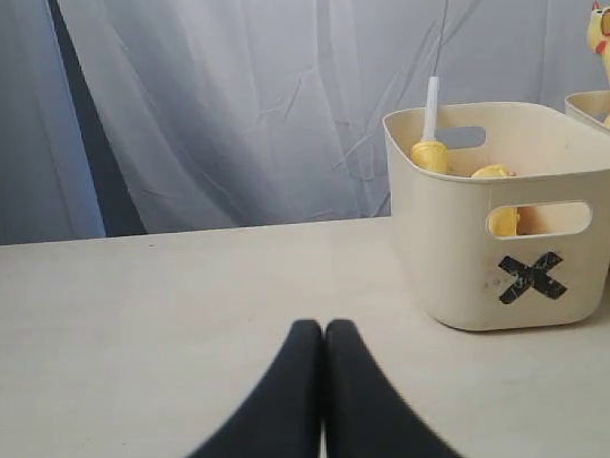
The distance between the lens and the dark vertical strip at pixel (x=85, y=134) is 1023 mm.
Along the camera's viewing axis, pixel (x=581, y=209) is 433 mm out.
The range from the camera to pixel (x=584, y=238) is 434 mm.
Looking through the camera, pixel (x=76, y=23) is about 845 mm away.
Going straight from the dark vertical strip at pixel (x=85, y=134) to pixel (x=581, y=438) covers 926 mm.
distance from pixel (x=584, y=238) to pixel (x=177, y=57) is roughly 611 mm
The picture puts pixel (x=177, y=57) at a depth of 812 mm.
